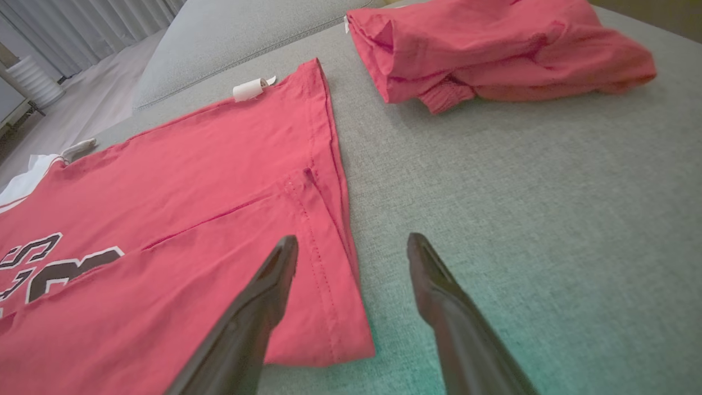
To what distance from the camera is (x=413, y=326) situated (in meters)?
0.11

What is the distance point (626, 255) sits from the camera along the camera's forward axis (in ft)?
0.35

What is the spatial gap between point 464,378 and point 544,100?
0.18 m

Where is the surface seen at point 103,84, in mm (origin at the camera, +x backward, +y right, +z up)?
(-2207, -1982, 913)

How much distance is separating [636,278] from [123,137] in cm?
41.1

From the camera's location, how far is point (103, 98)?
1.91 metres

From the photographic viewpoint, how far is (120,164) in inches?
9.44

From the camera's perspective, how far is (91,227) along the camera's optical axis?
0.19 meters

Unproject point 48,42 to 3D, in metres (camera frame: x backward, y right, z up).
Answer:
(-2.719, -3.070, 1.589)

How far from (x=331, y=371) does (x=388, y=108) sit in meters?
0.17

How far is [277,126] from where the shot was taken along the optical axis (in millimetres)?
213

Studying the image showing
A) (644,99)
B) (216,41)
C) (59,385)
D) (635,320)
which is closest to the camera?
(635,320)

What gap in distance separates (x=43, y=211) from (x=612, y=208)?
1.306 feet

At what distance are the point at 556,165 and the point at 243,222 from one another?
0.557 feet

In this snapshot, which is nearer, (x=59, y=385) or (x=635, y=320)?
(x=635, y=320)

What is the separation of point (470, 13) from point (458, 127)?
9.1cm

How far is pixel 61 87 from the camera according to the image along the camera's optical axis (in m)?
2.49

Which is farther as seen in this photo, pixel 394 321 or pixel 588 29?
pixel 588 29

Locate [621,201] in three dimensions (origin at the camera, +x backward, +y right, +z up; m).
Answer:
(-0.122, 0.122, -0.002)

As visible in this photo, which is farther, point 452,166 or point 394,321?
point 452,166

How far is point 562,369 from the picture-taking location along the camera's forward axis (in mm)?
89

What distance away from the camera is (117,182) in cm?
22.2

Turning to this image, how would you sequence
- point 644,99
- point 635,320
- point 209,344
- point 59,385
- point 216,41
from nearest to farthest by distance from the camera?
1. point 209,344
2. point 635,320
3. point 59,385
4. point 644,99
5. point 216,41
